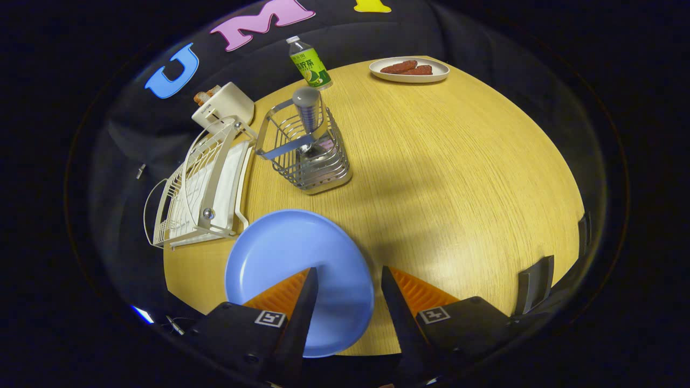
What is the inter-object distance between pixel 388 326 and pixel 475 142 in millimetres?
274

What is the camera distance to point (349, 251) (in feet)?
0.53

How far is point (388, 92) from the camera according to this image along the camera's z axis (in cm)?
28.0

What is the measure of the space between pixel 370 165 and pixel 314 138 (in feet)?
0.32

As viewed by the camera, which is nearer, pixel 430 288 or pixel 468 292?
pixel 430 288

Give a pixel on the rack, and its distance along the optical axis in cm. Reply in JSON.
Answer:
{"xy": [202, 185], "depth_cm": 33.9}

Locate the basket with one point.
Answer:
[309, 153]

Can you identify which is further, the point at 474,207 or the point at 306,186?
the point at 306,186

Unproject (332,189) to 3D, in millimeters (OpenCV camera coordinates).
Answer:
(-21, -16, 215)

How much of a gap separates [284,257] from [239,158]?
277 mm

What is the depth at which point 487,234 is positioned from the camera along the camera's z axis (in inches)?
5.36

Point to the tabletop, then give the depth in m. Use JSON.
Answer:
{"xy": [442, 178], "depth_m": 0.178}

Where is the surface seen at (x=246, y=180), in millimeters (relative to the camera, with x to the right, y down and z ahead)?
(-189, -44, 285)

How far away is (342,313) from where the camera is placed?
0.14 m

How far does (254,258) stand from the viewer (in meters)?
0.19

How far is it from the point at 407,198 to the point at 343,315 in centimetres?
15.4

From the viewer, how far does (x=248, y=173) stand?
29.3cm

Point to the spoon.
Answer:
(308,110)

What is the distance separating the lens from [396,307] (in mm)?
89

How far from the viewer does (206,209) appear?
167 millimetres

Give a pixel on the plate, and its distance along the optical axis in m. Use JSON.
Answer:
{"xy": [291, 254], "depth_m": 0.185}
